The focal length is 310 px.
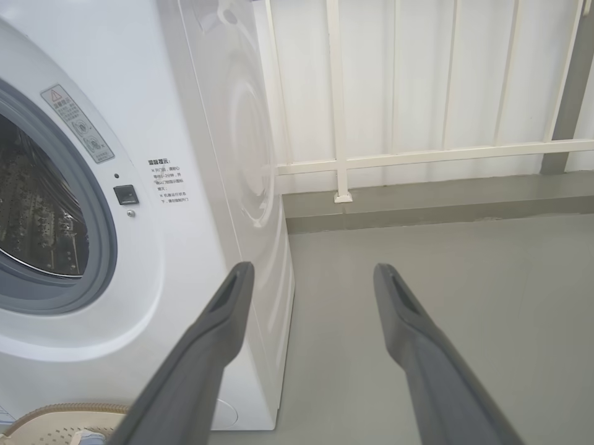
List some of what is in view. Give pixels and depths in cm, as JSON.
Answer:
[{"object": "white railing", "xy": [466, 151], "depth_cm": 116.3}]

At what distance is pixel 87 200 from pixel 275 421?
0.456 m

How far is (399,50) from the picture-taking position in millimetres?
1077

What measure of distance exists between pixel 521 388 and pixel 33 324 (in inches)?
33.47

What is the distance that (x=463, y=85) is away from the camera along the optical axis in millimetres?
1108

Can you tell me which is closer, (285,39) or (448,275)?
(448,275)

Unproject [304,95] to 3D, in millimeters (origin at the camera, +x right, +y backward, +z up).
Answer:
(27, -1175, 475)

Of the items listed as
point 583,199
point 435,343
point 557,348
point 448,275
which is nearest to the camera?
point 435,343

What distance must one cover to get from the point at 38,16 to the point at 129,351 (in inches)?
15.75

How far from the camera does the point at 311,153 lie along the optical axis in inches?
49.68

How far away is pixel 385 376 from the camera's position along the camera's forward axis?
1.971 ft

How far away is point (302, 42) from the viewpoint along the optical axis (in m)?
1.105

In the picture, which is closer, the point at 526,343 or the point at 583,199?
the point at 526,343

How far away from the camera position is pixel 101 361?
44.4 centimetres

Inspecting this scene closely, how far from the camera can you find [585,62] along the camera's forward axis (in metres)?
1.045

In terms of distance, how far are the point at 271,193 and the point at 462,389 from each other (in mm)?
608

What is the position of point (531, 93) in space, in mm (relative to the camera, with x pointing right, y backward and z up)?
(858, -1108, 475)

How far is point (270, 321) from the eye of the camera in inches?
21.08
